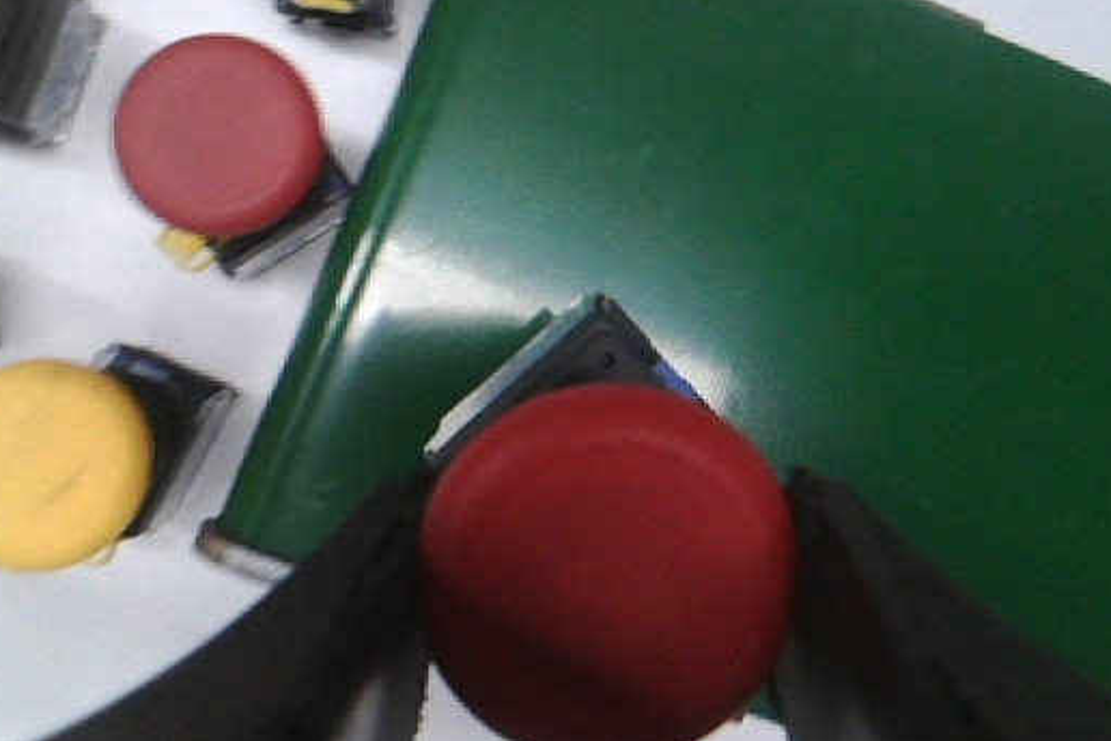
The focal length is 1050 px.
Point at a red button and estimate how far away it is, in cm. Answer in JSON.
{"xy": [220, 130], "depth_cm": 19.9}
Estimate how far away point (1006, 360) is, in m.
0.225
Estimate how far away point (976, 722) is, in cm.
7.1
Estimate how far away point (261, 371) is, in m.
0.272
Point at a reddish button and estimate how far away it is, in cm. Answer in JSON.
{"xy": [612, 550], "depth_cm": 10.7}
